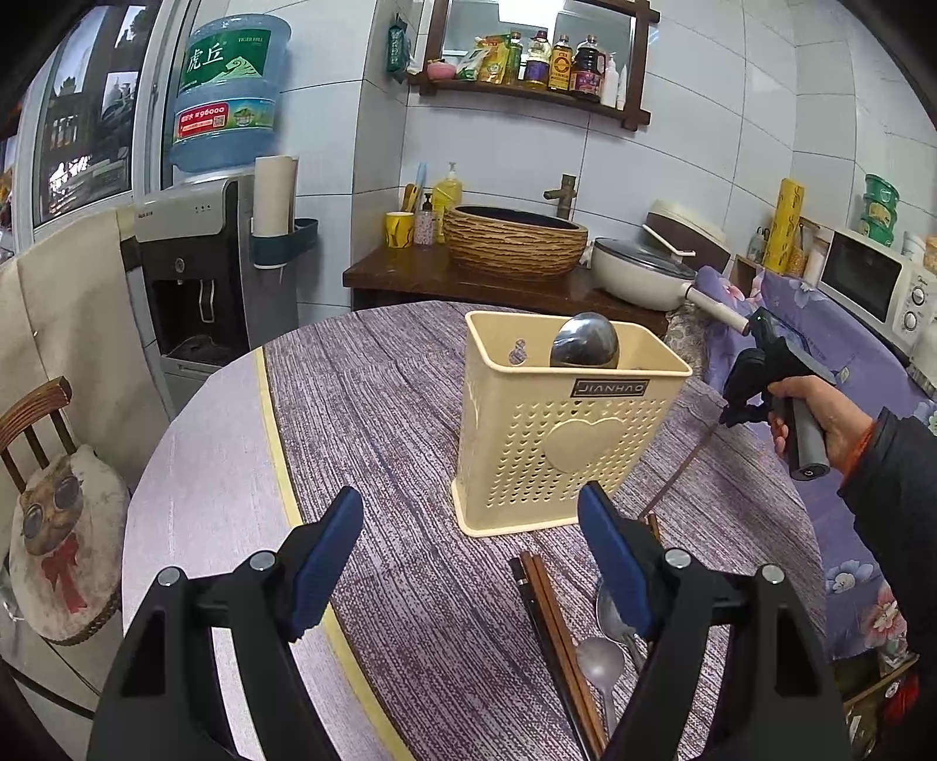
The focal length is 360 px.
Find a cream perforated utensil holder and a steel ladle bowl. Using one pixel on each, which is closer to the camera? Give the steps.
Cream perforated utensil holder: at (557, 433), depth ≈ 20.6 cm
Steel ladle bowl: at (584, 343), depth ≈ 18.5 cm
Comparison: 18.5 < 20.6
Closer: steel ladle bowl
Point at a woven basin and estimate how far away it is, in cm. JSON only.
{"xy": [516, 240], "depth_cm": 73.7}
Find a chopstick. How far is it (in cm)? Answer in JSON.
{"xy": [682, 468], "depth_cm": 34.8}
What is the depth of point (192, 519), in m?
0.218
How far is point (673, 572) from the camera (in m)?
0.065
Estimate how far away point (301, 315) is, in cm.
91.0
